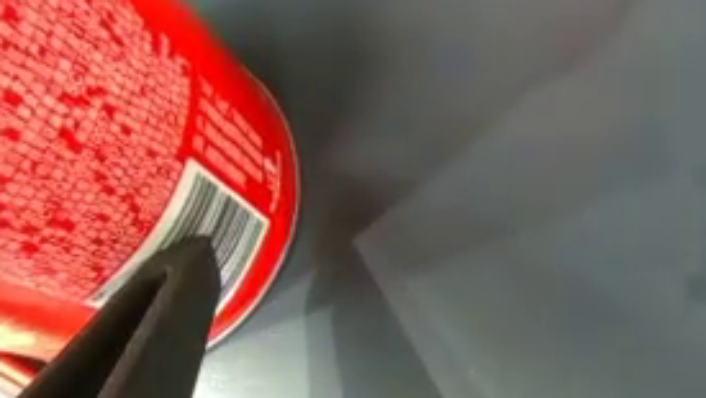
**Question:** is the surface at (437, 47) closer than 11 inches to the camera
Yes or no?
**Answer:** yes

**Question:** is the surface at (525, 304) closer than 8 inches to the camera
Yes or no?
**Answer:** yes

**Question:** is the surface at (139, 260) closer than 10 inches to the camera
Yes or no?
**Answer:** yes

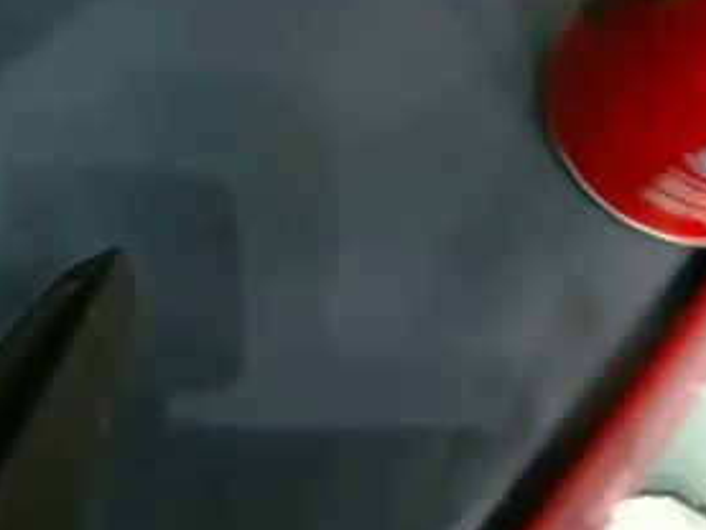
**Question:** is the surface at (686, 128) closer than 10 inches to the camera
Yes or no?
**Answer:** yes

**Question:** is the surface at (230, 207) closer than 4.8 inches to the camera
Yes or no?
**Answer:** no

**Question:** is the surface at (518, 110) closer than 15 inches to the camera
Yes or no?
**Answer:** yes

